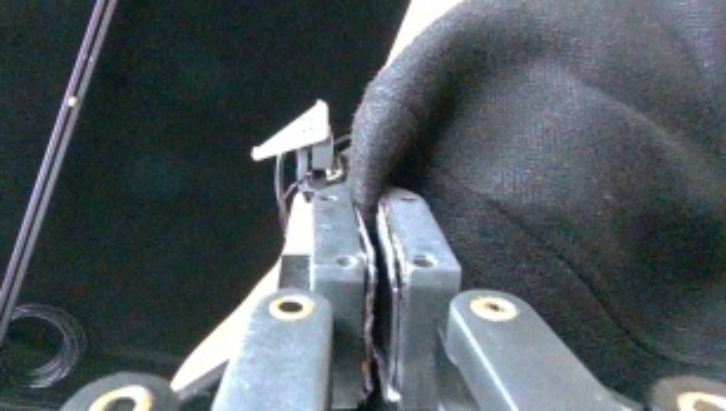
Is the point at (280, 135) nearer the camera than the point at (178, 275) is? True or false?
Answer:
True
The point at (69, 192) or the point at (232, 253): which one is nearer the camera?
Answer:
The point at (69, 192)
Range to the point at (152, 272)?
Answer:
Roughly 1.33m
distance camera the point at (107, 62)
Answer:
Roughly 1.15m
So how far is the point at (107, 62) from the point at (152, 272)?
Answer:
Roughly 0.55m
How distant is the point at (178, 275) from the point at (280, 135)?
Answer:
Roughly 0.99m
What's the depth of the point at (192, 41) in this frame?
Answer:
Roughly 1.21m
